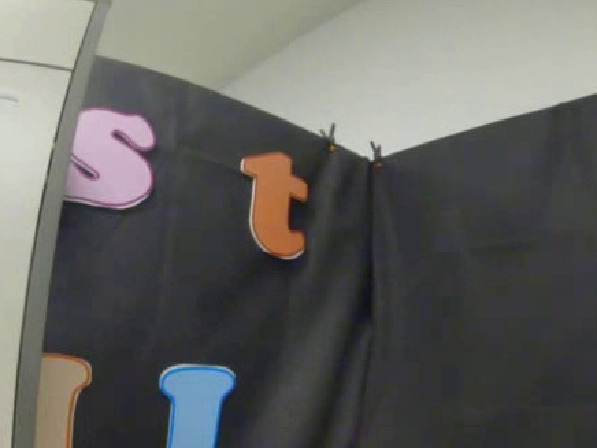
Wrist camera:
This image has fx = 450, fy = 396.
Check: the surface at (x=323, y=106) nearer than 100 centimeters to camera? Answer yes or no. no
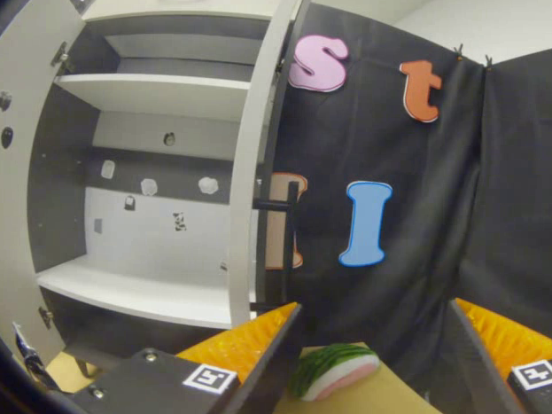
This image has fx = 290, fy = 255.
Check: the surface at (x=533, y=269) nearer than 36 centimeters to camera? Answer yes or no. no
